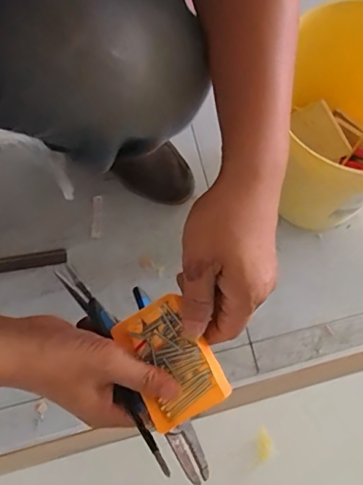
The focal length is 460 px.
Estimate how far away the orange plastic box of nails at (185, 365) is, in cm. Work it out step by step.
Opposite edges: (138, 310), (197, 415)
Actual size ≈ 9.9 cm
Size in pixels = √((197 - 138)² + (415 - 310)²) = 120 px
Depth = focal length · actual size / size in pixels = 460 · 9.9 / 120 = 38.0 cm
